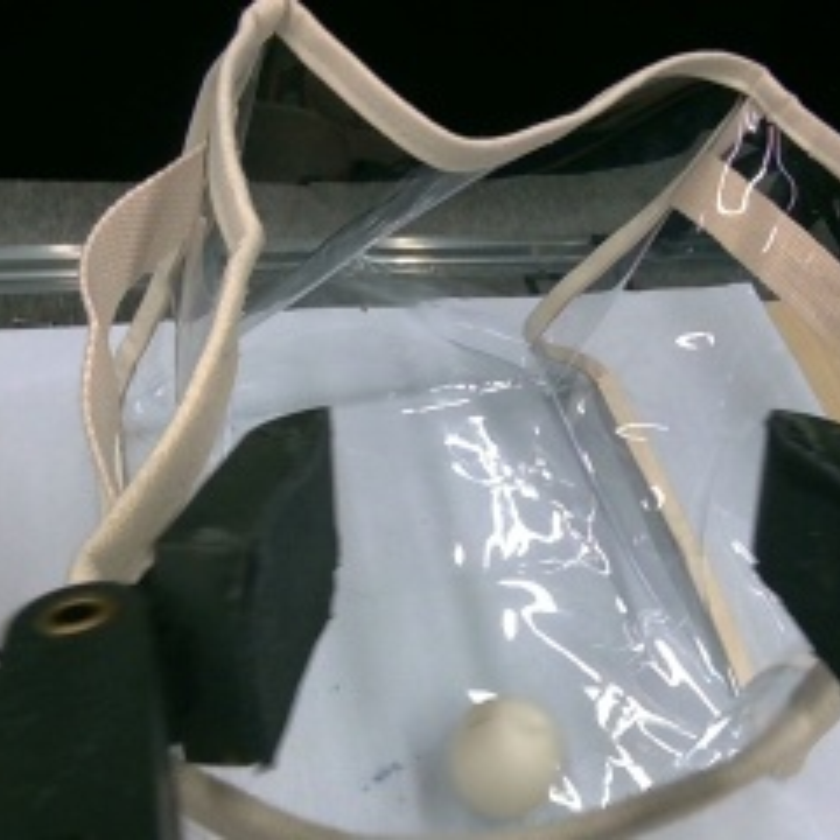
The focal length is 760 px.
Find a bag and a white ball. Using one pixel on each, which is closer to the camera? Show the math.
Bag: at (551, 414), depth: about 39.0 cm
White ball: at (505, 747), depth: about 28.1 cm
Compare the depths: 28.1 < 39.0
Closer: white ball
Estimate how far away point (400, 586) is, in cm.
32.4
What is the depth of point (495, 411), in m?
0.384
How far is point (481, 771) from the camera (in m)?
0.279
